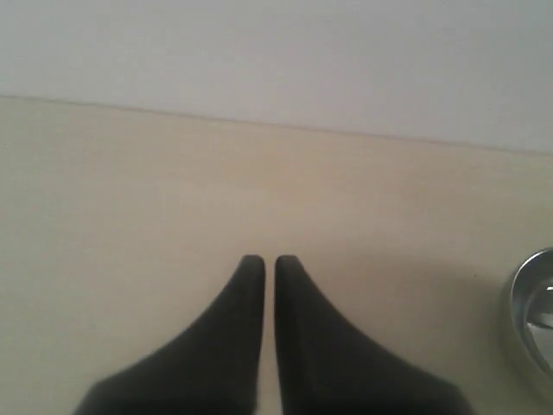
### What 3D move, in the hand's own frame, puts the fingertips on the smooth steel bowl at (536, 309)? Roughly is fine.
right by 21 cm, down by 15 cm, forward by 19 cm

